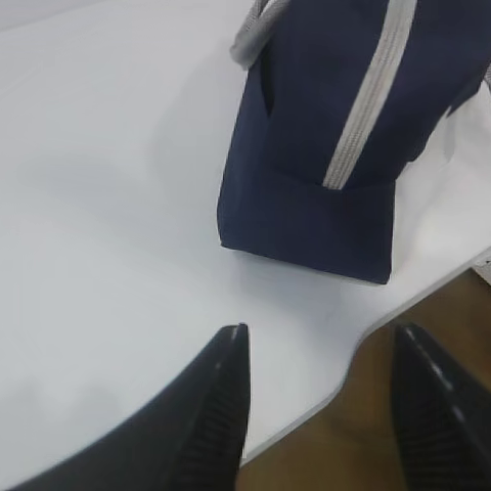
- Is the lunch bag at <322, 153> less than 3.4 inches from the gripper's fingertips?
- no
